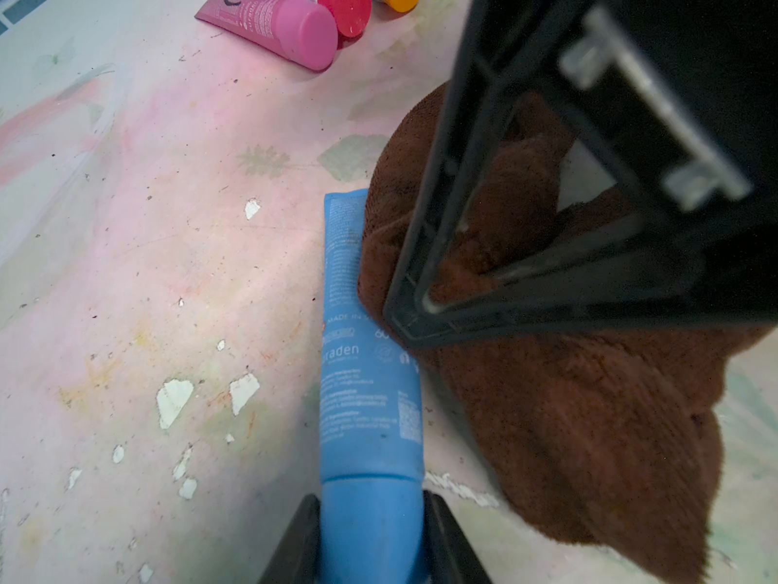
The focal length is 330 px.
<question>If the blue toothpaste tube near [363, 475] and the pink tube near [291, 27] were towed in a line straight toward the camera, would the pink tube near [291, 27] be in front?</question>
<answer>No.</answer>
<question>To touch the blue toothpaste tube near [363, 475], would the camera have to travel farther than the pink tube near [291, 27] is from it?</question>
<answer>No.</answer>
